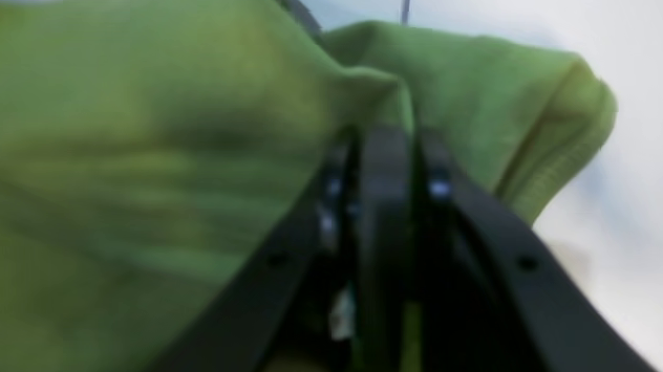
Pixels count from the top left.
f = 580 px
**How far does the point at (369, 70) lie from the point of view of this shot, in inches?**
5.2 in.

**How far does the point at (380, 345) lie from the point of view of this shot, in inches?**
3.7 in.

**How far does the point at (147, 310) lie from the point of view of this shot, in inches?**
6.4 in.

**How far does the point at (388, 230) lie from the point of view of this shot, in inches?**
3.5 in.

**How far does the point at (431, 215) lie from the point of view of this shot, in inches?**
3.7 in.

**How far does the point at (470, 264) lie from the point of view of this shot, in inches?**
3.3 in.

